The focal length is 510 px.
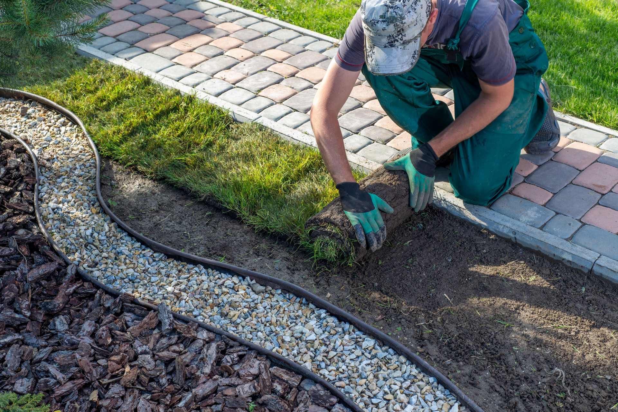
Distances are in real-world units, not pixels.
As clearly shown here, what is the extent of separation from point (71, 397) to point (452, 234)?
2512mm

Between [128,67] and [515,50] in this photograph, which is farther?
[128,67]

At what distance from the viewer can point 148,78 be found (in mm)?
5152

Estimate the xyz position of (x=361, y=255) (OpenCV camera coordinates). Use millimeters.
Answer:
(338, 317, 3293)

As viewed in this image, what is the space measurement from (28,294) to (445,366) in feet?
7.84

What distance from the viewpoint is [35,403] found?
7.41 ft

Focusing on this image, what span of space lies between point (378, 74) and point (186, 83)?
2.84 meters

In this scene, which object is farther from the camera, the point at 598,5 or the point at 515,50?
the point at 598,5

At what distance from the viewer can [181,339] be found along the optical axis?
2.74 m

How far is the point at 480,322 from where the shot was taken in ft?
9.71

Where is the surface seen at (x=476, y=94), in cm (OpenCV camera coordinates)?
(116, -77, 353)

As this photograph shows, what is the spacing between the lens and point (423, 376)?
8.59 feet

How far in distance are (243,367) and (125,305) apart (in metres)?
0.82

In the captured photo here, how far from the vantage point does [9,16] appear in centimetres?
327

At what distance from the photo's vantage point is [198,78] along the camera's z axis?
525cm

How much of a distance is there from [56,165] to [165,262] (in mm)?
1567

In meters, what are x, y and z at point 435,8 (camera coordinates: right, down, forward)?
(0.73, -1.14, 2.93)

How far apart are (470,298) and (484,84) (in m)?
1.32

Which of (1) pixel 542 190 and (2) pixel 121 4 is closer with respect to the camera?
(1) pixel 542 190

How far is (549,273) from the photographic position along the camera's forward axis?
128 inches

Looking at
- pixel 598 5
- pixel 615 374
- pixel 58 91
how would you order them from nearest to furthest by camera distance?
pixel 615 374
pixel 58 91
pixel 598 5

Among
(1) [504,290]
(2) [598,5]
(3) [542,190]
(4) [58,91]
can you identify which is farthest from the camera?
(2) [598,5]

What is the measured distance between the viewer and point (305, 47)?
580cm
